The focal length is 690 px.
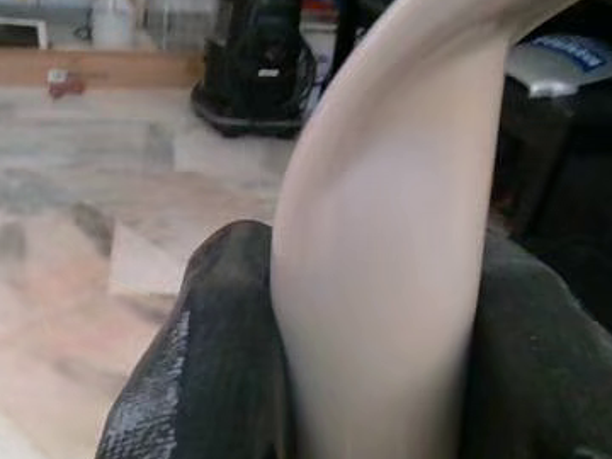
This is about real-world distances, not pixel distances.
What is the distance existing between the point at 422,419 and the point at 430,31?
0.127ft

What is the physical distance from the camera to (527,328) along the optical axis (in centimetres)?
6.7

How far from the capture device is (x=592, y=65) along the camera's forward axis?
3.855 feet

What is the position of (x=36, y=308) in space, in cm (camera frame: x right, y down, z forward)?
(-45.3, 13.2, 112.1)

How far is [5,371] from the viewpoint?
98.9 centimetres

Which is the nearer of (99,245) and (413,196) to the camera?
(413,196)

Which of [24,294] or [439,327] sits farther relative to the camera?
[24,294]

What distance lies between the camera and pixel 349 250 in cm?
6.5

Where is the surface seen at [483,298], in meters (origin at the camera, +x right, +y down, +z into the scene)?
(0.019, 0.007, 0.072)

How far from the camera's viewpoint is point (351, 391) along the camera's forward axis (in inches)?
2.73

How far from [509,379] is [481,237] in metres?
0.014

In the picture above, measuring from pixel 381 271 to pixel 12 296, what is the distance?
3.902ft

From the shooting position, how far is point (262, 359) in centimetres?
6.7

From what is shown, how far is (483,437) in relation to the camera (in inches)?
2.73

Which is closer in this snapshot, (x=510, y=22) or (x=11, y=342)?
(x=510, y=22)

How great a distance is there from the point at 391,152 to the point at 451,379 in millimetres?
25

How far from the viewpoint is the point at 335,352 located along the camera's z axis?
68mm

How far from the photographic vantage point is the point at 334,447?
7.3 cm

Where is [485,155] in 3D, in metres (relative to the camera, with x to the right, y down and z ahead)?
(0.017, -0.007, 0.066)
